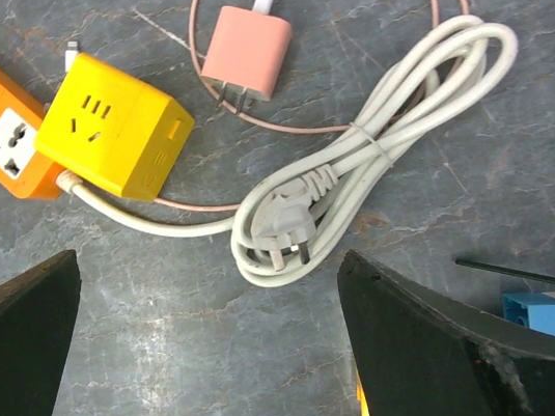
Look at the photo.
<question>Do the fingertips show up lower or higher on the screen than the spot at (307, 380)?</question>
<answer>higher</answer>
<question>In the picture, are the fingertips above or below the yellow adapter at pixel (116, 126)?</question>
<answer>below</answer>
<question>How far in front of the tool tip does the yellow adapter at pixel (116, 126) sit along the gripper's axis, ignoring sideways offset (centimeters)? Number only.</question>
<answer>9.8</answer>
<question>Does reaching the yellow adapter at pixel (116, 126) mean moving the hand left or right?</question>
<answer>left</answer>
